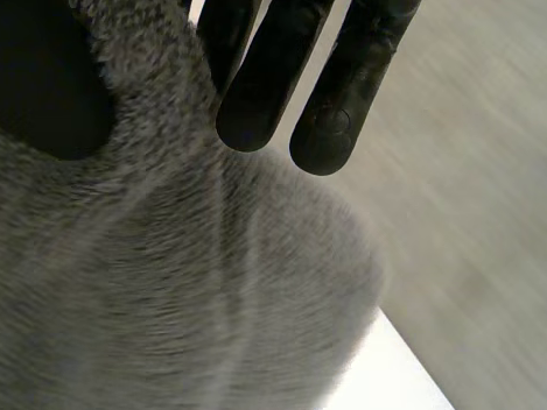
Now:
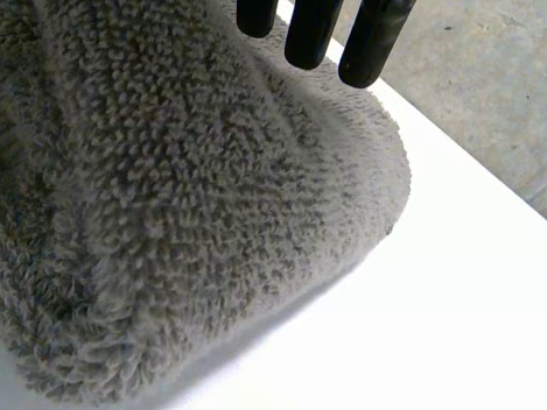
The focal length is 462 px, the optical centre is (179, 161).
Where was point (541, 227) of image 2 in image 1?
[383, 337]
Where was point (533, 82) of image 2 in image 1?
[401, 207]
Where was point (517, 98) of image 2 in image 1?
[387, 219]
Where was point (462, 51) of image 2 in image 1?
[351, 170]
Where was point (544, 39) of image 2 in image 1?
[412, 172]
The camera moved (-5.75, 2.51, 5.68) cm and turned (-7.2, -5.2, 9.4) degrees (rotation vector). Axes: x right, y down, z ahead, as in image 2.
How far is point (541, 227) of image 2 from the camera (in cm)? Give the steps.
In image 1: (383, 337)
Lens distortion: too large to triangulate
Depth by eye ≈ 44.2 cm
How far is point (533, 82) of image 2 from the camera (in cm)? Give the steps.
In image 1: (401, 207)
Lens distortion: too large to triangulate
Depth by eye ≈ 52.0 cm
